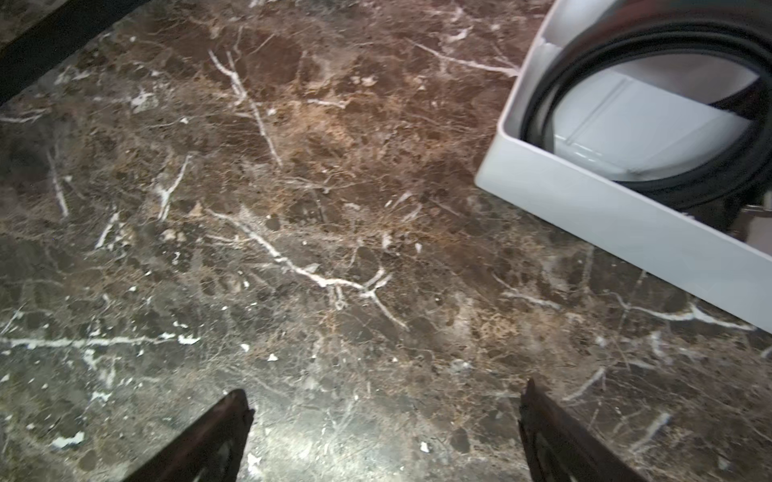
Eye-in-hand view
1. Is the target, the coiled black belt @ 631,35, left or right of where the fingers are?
The side of the gripper that the coiled black belt @ 631,35 is on is the right.
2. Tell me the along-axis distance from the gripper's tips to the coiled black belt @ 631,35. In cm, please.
Projected onto the approach axis, the distance from the fingertips to the coiled black belt @ 631,35 comes to 12.4 cm.
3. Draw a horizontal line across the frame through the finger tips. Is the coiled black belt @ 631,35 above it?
Yes.
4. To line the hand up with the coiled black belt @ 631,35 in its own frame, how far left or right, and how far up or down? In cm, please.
In the gripper frame, pointing the fingers straight at the coiled black belt @ 631,35 calls for a shift of 13.9 cm to the right and 11.9 cm up.
